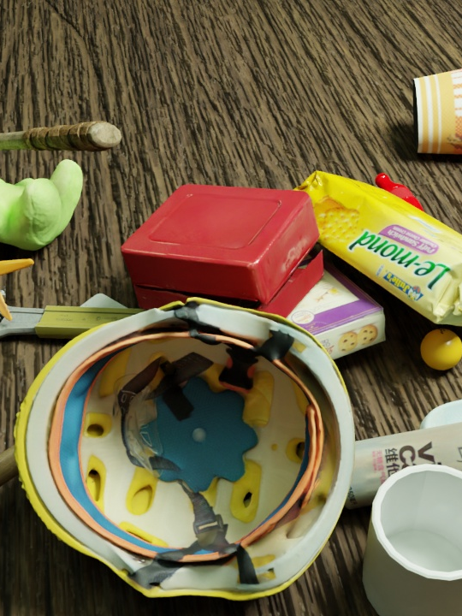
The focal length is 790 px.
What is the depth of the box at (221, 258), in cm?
74.8
